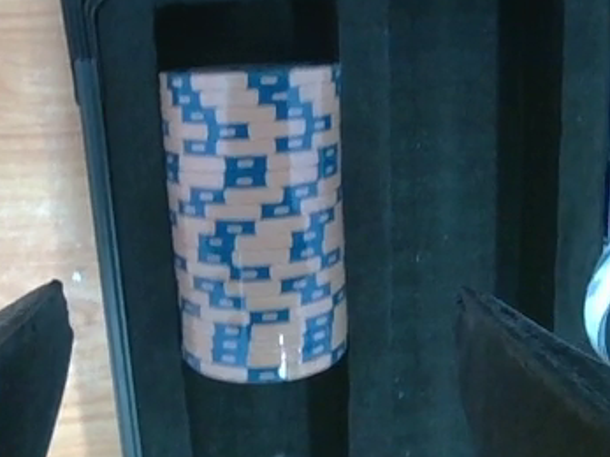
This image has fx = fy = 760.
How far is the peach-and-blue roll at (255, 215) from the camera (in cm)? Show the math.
Real span ≈ 6.9 cm
Edge pixels: (248, 67), (263, 383)
Span in pixels = √((263 - 248)² + (383 - 67)²) = 316 px
Distance = focal length × real span / span in pixels = 760 × 6.9 / 316 = 16.6 cm
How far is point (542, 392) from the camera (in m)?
0.102
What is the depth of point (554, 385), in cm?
9.8
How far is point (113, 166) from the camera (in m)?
0.169
